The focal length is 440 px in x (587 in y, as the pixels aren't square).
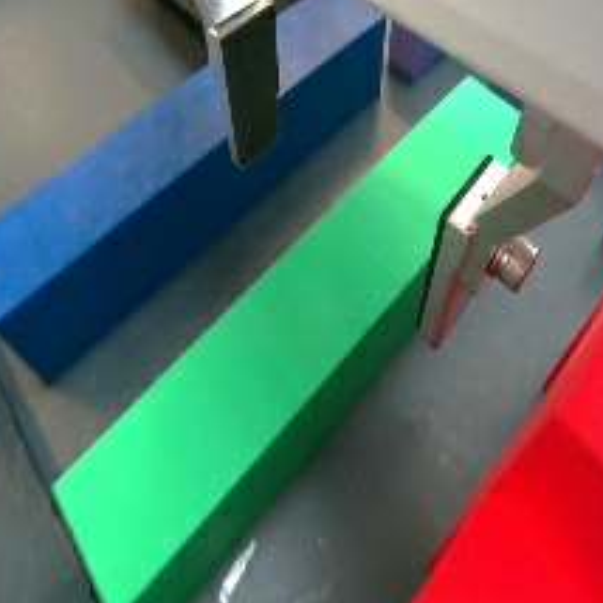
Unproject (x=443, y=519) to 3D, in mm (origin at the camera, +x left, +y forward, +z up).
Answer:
(-50, 152, -58)

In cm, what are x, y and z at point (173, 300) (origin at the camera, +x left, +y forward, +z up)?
(5.7, 19.8, 0.0)

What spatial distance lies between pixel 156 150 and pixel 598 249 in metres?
0.199

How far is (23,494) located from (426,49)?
0.244m

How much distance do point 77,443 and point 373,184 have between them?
13.8cm

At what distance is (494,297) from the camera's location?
0.621ft

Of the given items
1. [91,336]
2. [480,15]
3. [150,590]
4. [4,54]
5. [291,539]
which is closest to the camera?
[480,15]

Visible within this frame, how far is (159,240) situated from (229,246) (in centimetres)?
3.4

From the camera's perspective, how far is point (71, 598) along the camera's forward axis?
0.137 metres

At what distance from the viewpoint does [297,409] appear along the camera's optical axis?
0.134 m

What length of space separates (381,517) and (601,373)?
0.335ft

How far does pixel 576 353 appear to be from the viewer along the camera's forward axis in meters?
0.112

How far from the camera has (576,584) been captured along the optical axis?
0.080 meters

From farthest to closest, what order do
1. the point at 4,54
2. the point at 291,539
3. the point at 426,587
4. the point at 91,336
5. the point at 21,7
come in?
the point at 21,7 → the point at 4,54 → the point at 91,336 → the point at 291,539 → the point at 426,587

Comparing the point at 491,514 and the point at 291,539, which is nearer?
the point at 491,514

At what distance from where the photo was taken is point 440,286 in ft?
0.413

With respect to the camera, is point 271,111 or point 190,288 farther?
point 190,288

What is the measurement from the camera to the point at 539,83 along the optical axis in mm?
61

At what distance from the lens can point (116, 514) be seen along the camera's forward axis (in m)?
0.124

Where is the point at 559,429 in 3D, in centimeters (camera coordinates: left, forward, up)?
(-3.9, 6.5, -1.5)

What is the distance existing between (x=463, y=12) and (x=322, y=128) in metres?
0.166

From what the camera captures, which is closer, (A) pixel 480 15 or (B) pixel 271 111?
(A) pixel 480 15

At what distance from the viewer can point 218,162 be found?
18.9 cm
